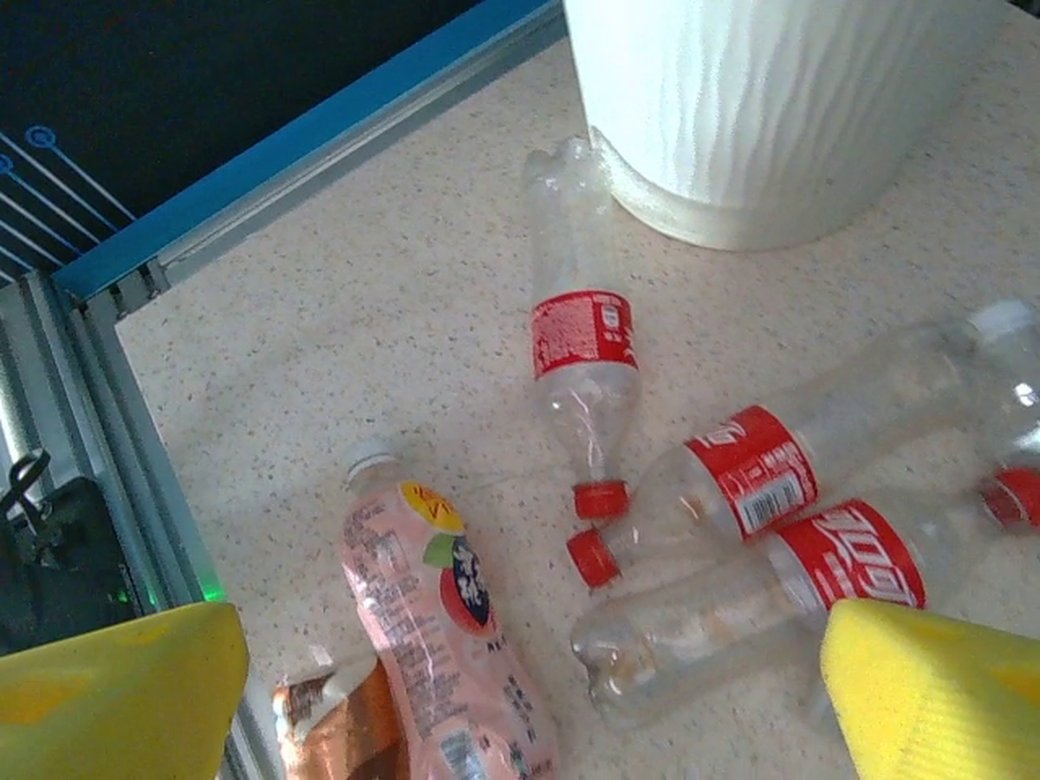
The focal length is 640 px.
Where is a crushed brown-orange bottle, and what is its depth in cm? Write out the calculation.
Pixel: (325, 725)
Edges: (278, 736), (396, 715)
Size in the image = √((396 - 278)² + (736 - 715)²) = 120 px
Actual size ≈ 5.7 cm
Distance from the camera = focal length × actual size / size in the image = 640 × 5.7 / 120 = 30.4 cm
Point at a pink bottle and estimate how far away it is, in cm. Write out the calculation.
Pixel: (428, 644)
Edges: (371, 643), (492, 603)
Size in the image = √((492 - 371)² + (643 - 603)²) = 127 px
Actual size ≈ 6.5 cm
Distance from the camera = focal length × actual size / size in the image = 640 × 6.5 / 127 = 32.8 cm
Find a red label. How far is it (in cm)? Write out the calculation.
Pixel: (582, 332)
Edges: (533, 337), (630, 326)
Size in the image = √((630 - 533)² + (337 - 326)²) = 98 px
Actual size ≈ 5.7 cm
Distance from the camera = focal length × actual size / size in the image = 640 × 5.7 / 98 = 37.2 cm
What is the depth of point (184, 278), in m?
0.529
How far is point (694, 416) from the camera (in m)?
0.394
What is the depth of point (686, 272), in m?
0.433
